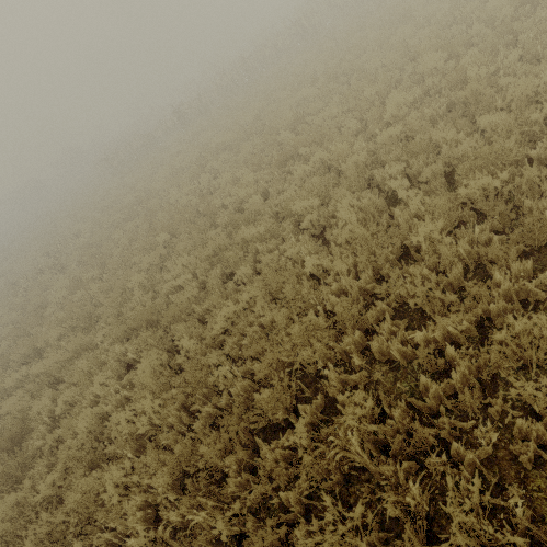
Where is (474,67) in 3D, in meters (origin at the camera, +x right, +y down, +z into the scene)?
(4.21, -4.31, 7.03)

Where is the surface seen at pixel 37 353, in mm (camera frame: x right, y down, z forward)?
(-6951, 2376, 10999)

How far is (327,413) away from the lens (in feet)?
14.3

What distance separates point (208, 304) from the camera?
7.12 m

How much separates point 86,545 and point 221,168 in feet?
37.8

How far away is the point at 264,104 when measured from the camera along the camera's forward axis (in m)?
16.5

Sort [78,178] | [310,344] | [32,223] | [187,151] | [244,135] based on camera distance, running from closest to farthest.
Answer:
[310,344], [244,135], [187,151], [32,223], [78,178]

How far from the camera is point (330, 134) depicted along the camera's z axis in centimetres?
972

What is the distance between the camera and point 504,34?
27.0 feet

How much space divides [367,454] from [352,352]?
4.36 ft

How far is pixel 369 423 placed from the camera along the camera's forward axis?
3.71 metres

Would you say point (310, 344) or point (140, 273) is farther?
point (140, 273)

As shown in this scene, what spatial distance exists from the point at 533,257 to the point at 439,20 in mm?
11478

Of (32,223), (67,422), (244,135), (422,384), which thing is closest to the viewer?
(422,384)

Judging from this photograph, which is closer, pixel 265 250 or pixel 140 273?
pixel 265 250

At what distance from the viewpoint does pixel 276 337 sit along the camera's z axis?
17.2ft

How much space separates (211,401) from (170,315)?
7.64 ft

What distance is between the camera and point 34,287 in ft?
53.1

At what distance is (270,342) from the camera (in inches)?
217

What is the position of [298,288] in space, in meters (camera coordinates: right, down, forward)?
(0.42, 0.24, 5.58)

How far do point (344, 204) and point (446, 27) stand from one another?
30.7 feet

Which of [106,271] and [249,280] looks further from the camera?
[106,271]
